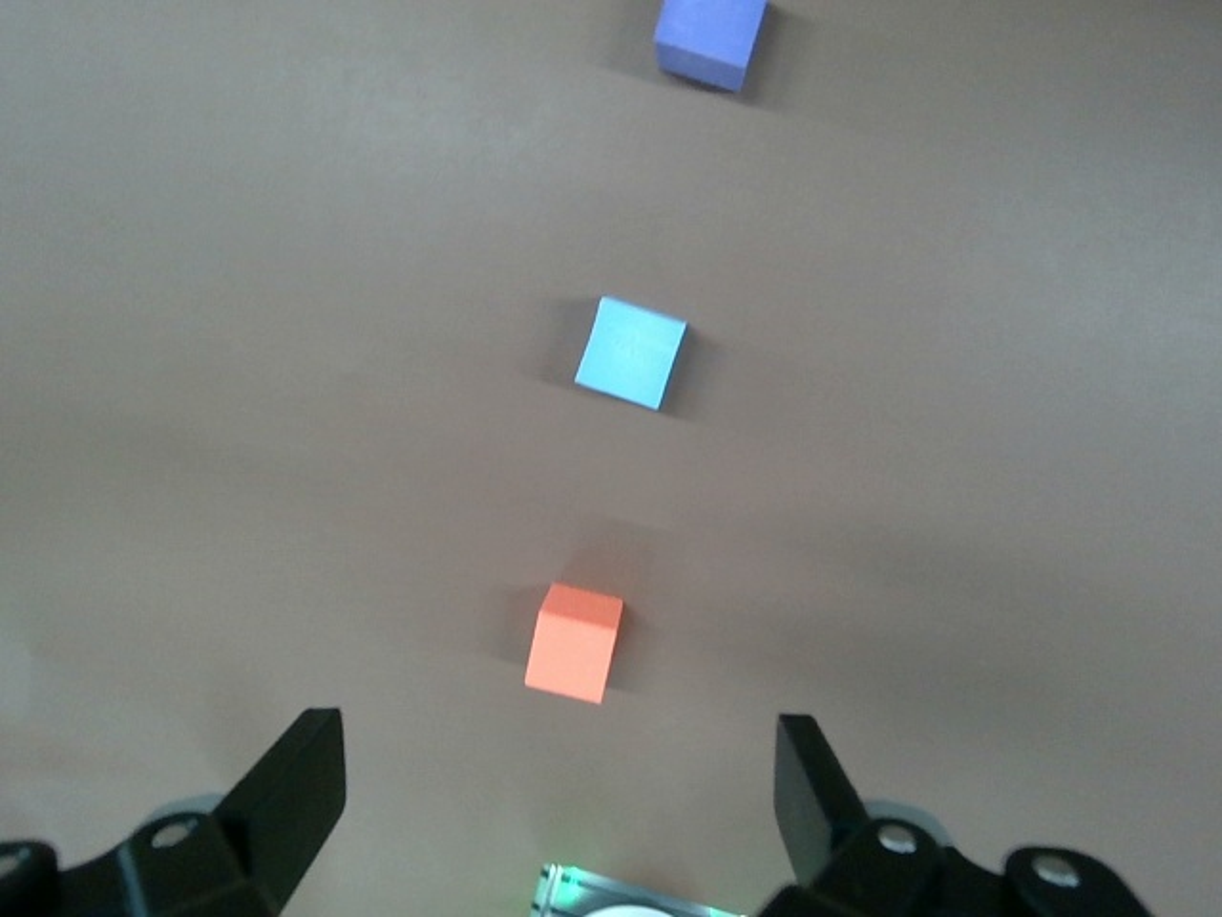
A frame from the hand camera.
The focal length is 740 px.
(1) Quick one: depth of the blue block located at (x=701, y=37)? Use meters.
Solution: 0.45 m
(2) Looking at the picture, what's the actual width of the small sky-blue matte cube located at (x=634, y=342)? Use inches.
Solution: 2 in
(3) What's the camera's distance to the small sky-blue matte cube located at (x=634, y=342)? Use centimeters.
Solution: 50 cm
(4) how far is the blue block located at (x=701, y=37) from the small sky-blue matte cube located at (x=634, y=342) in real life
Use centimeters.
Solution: 19 cm
